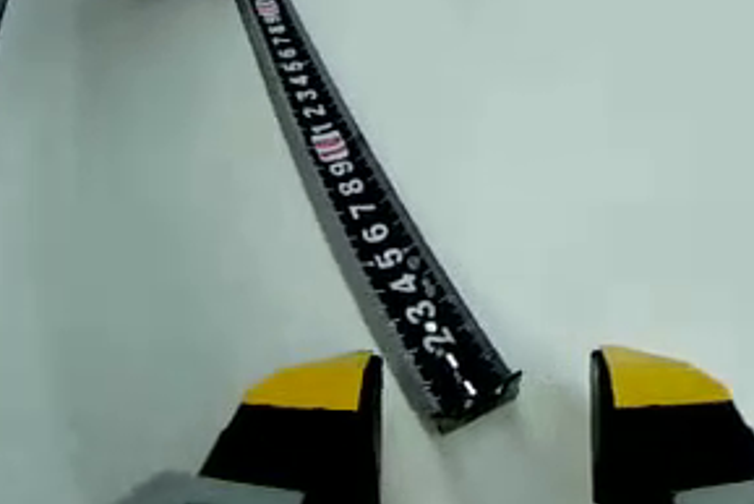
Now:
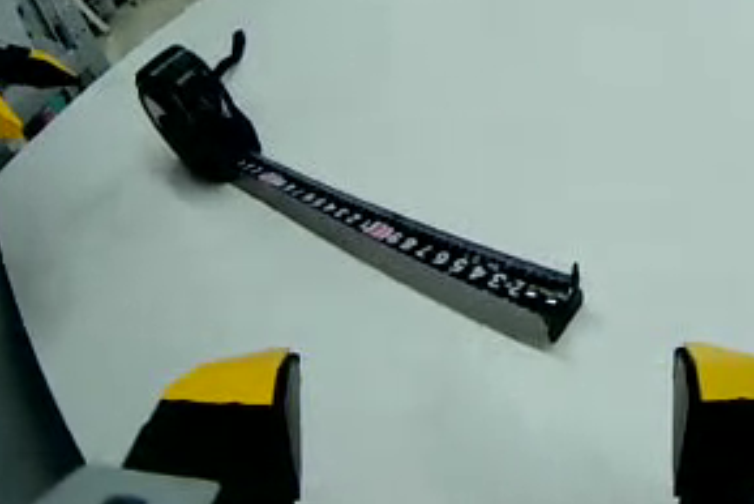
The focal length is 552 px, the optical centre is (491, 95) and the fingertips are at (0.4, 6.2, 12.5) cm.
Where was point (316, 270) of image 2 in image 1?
[250, 149]
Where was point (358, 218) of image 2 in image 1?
[320, 113]
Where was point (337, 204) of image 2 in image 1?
[311, 81]
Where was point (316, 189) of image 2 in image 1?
[302, 47]
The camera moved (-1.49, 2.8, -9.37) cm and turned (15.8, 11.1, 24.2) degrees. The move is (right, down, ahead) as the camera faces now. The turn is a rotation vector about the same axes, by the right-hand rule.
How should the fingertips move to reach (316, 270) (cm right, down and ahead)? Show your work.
Match in image 1: (250, 149)
Lens distortion: significant, but it mostly cancels in the depth
With the camera's turn undone = (250, 149) rotated by (-15.8, -11.1, -24.2) degrees = (169, 468)
Parallax in y = 468 − 270 = 198 px
Pixels from centre = 468 − 95 = 373 px
Depth = (focal length × move down − pixels from centre × move ahead) ÷ parallax = (552 × 2.8 − 373 × (-9.37)) ÷ 198 = (1545.6 − (-3495.01)) ÷ 198 = 5040.61 ÷ 198 = 25.5 cm
Right of the camera ≈ -8.7 cm
Down from the camera ≈ 8.7 cm
From the fingertips = (right, down, depth) − fingertips = (-8.7, 8.7, 25.5) − (0.4, 6.2, 12.5) = (-9.1, 2.5, 13.0) cm
Between the fingers? no
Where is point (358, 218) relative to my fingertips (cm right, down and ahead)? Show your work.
Match in image 1: (320, 113)
Lens distortion: small
With the camera's turn undone = (320, 113) rotated by (-15.8, -11.1, -24.2) degrees = (241, 381)
Parallax in y = 381 − 218 = 163 px
Pixels from centre = 381 − 95 = 286 px
Depth = (focal length × move down − pixels from centre × move ahead) ÷ parallax = (552 × 2.8 − 286 × (-9.37)) ÷ 163 = (1545.6 − (-2679.82)) ÷ 163 = 4225.42 ÷ 163 = 25.9 cm
Right of the camera ≈ -6.5 cm
Down from the camera ≈ 6.0 cm
From the fingertips = (right, down, depth) − fingertips = (-6.5, 6.0, 25.9) − (0.4, 6.2, 12.5) = (-6.9, -0.2, 13.4) cm
Between the fingers? no
